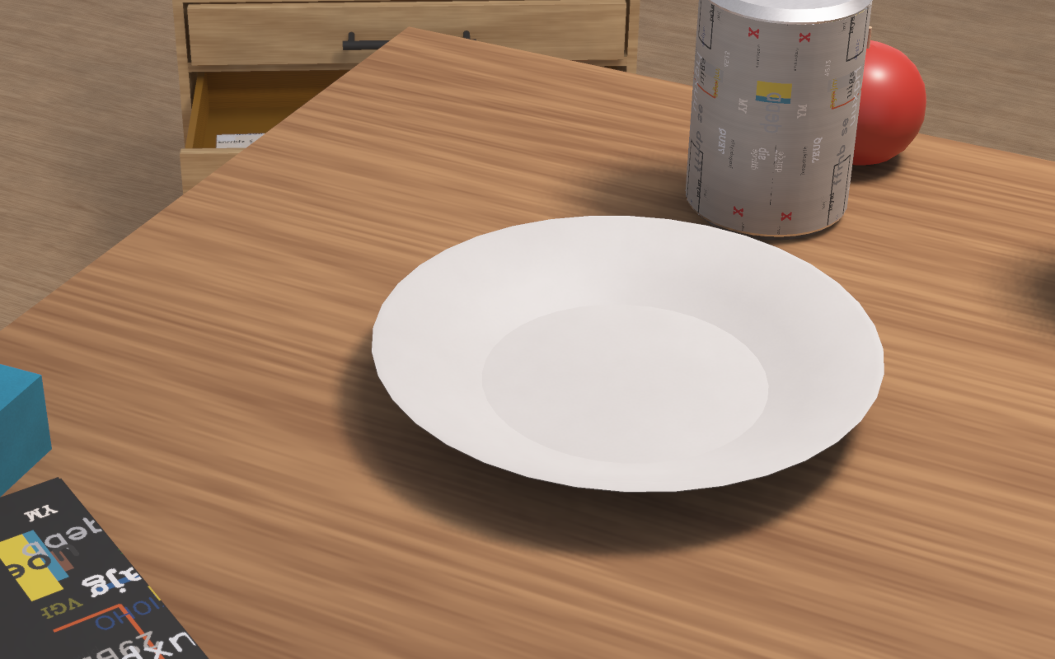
Operator: The surface at (11, 67) or the plate at pixel (627, 353): which one is farther away from the camera?
Robot: The surface at (11, 67)
Operator: From where this photo was taken, how far away is the surface at (851, 30)?
Robot: ~80.6 centimeters
Operator: Tell me how far into the scene the surface at (908, 70) sits, measured from the camera.
Robot: ~89.1 centimeters
Operator: Could you estimate how far the surface at (898, 56) is from the camera?
Robot: ~89.4 centimeters
Operator: For this image, determine the depth of the surface at (776, 614).
Robot: ~63.8 centimeters
Operator: distance from camera to the surface at (611, 262)?
Robot: ~80.9 centimeters
Operator: Quick one: depth of the surface at (454, 375)?
Robot: ~74.1 centimeters
